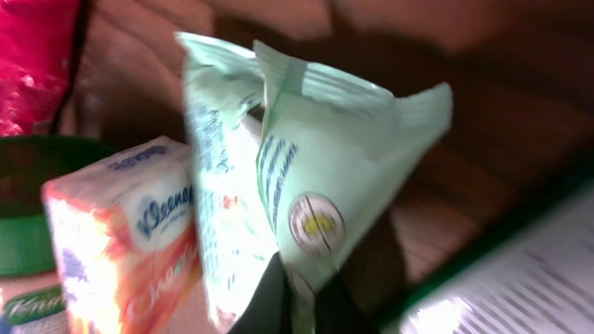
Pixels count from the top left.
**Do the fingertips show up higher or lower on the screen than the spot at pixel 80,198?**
lower

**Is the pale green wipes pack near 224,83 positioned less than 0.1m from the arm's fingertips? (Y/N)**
Y

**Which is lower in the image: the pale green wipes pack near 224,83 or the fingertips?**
the fingertips

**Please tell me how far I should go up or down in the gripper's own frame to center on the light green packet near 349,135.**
up 0.044m

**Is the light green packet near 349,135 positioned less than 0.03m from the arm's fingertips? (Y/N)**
N

